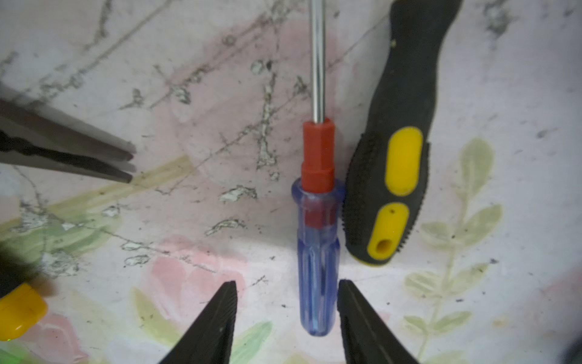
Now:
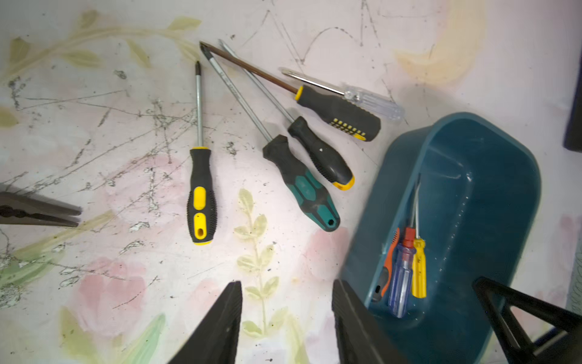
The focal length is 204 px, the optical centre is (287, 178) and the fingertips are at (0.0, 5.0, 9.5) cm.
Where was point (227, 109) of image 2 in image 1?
out of view
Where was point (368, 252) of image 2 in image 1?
out of view
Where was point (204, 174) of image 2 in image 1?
[425, 95]
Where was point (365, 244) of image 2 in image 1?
out of view
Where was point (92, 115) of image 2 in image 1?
out of view
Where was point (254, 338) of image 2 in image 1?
out of view
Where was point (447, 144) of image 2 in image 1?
out of view
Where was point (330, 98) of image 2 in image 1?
out of view
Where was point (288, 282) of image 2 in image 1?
[485, 323]
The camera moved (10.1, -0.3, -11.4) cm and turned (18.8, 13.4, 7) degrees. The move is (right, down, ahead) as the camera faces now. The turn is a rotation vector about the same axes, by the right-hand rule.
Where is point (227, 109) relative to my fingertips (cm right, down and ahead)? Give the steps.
Match in image 1: out of view, so can't triangulate
Estimated depth: about 20.2 cm
Right of the camera: about -5.9 cm
Down from the camera: about -6.4 cm
From the fingertips = (right, down, depth) - fingertips = (-5.9, -6.4, 20.2) - (0.0, 5.0, 9.5) = (-5.9, -11.4, 10.7) cm
Would the fingertips close on that exact spot? no
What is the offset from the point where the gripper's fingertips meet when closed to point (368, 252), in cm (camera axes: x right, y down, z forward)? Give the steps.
Match in image 1: out of view, so can't triangulate
Estimated depth: about 19.8 cm
Right of the camera: about 7.8 cm
Down from the camera: about 6.8 cm
From the fingertips = (right, down, depth) - fingertips = (7.8, 6.8, 19.8) - (0.0, 5.0, 9.5) = (7.8, 1.8, 10.3) cm
Would the fingertips close on that exact spot? no
